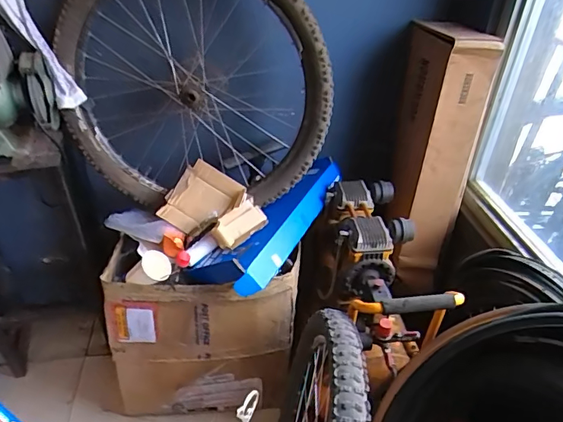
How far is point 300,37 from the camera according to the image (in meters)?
0.994

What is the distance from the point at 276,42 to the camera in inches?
39.00

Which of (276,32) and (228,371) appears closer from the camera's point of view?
(276,32)

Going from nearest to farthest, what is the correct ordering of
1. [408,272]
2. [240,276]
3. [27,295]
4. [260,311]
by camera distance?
[240,276], [260,311], [408,272], [27,295]

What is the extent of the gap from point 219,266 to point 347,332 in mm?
344

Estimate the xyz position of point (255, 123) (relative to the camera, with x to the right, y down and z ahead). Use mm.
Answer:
(-62, -209, 1100)

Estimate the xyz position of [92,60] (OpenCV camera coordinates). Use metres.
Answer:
(-0.430, -0.343, 1.061)

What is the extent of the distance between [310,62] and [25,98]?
0.608 meters

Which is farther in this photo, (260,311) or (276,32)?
(260,311)

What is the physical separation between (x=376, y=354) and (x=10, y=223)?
1.094m

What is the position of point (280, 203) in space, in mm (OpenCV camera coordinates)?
(-1, -19, 1167)

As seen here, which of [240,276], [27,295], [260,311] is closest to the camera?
[240,276]

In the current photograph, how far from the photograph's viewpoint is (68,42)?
103.6cm

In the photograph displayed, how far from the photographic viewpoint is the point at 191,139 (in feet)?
3.731

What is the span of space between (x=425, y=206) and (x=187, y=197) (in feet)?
2.063

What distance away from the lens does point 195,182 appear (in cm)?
115.3

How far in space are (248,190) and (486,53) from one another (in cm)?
63.8

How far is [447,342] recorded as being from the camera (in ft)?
2.844

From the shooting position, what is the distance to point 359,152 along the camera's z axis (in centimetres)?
147.8

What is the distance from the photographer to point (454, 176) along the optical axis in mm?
1156

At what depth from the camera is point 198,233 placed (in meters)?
1.077

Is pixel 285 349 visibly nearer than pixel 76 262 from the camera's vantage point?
Yes

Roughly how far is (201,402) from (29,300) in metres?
0.674
